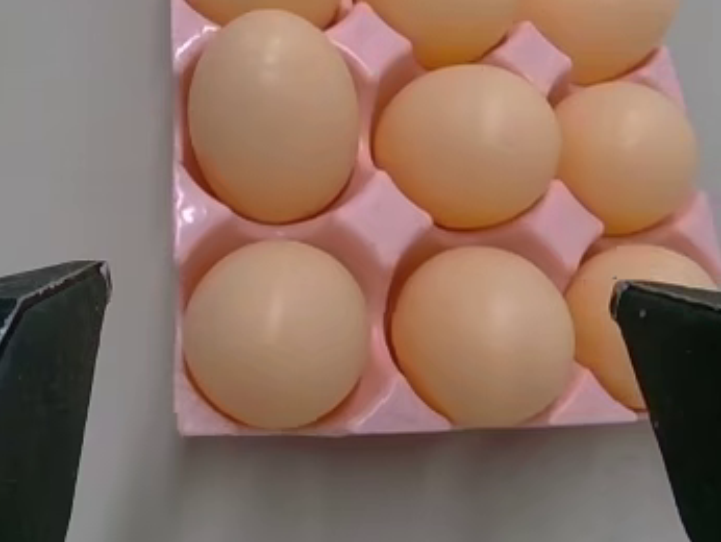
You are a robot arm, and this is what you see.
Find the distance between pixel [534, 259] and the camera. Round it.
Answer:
20 cm
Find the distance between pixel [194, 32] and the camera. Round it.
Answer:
19 cm
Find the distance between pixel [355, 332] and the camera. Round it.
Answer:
17 cm
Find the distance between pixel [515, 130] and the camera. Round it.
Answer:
18 cm
